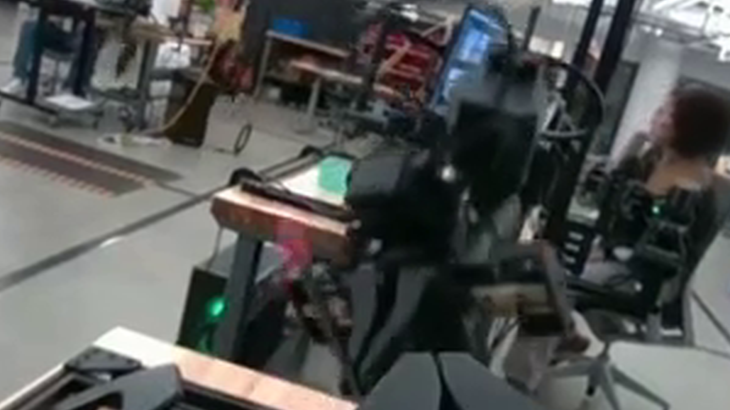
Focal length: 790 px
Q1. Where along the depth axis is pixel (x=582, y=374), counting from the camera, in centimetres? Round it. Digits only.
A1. 348

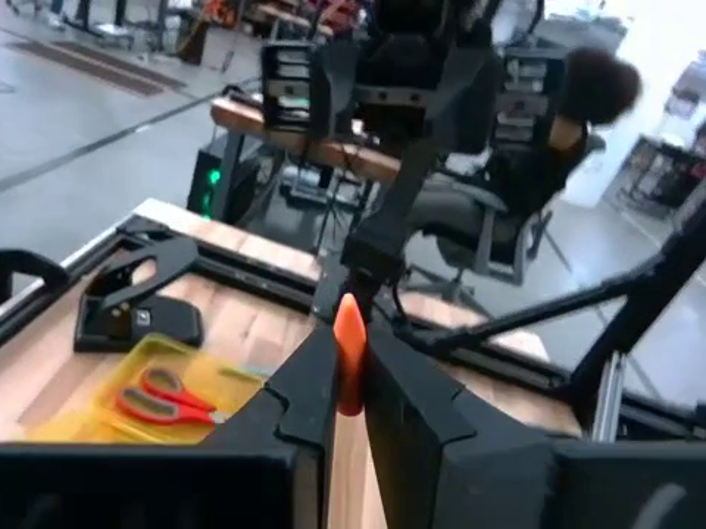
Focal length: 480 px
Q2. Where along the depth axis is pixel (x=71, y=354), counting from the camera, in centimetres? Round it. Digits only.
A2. 50

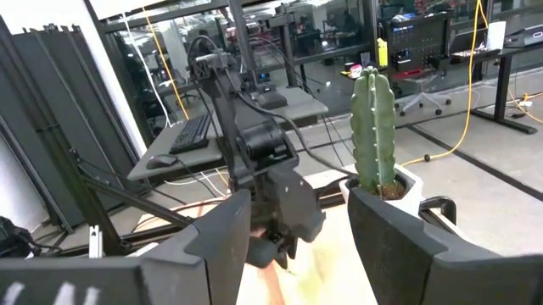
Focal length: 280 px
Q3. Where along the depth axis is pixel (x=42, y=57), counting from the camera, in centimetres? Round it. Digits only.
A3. 244

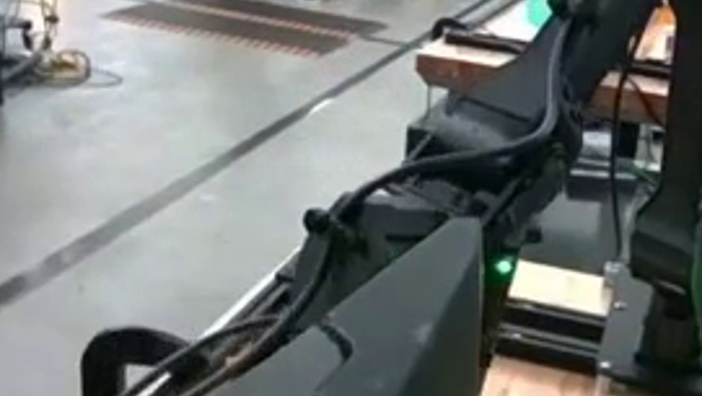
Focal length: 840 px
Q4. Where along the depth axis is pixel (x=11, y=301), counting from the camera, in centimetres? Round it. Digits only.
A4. 255

